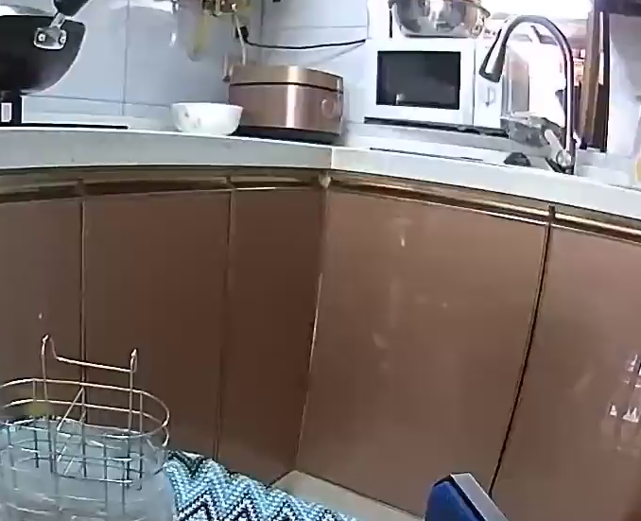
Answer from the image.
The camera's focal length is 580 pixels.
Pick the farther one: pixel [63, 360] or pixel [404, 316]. pixel [404, 316]
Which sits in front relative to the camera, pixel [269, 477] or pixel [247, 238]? pixel [247, 238]
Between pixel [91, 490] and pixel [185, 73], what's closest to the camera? pixel [91, 490]
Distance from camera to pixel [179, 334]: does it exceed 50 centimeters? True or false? true
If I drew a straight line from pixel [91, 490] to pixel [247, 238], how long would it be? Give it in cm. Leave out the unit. 62.5
